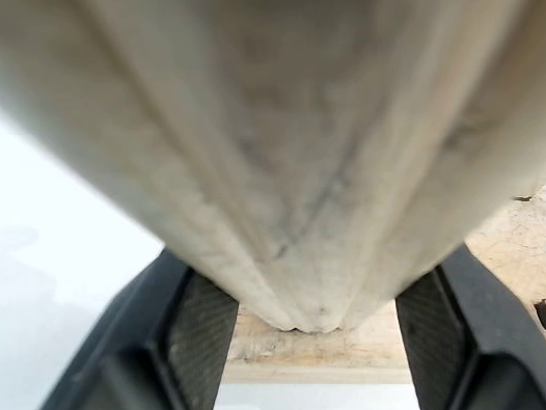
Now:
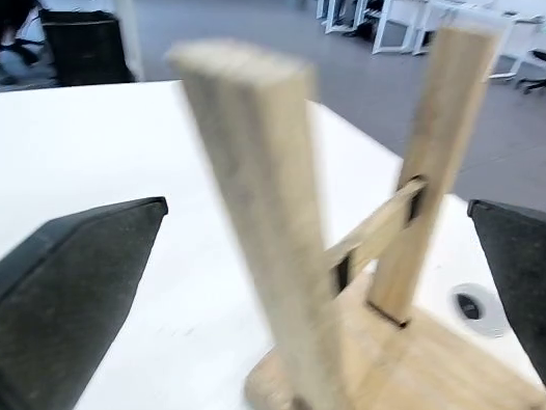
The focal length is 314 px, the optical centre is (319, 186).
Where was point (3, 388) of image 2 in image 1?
on the gripper
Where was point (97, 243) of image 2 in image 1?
on the gripper
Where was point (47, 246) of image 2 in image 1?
on the gripper
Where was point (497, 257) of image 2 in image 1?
on the gripper
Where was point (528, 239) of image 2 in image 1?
on the gripper
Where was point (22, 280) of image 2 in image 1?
on the gripper
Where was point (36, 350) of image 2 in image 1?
on the gripper
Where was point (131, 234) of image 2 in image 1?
on the gripper
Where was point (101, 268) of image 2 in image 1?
on the gripper
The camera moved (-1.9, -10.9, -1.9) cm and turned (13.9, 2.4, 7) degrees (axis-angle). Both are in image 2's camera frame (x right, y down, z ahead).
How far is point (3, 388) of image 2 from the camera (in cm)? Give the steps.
In image 1: it moves with the camera, so can't triangulate
Depth ≈ 4.5 cm
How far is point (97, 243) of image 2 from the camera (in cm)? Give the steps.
In image 1: it moves with the camera, so can't triangulate
Depth ≈ 6.8 cm
